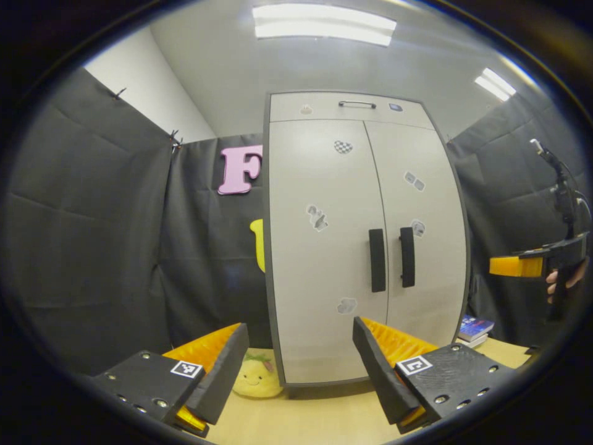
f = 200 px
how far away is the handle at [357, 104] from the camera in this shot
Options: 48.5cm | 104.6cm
48.5cm
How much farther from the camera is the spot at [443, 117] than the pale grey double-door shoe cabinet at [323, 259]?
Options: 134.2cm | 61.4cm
134.2cm
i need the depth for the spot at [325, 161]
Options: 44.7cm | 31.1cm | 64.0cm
44.7cm
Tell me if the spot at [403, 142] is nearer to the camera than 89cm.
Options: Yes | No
Yes
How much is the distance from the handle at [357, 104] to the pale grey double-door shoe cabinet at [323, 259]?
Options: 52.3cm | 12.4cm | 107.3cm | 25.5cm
52.3cm
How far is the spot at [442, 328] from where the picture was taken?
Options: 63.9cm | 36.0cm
36.0cm
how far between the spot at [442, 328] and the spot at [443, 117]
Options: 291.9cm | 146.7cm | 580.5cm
291.9cm
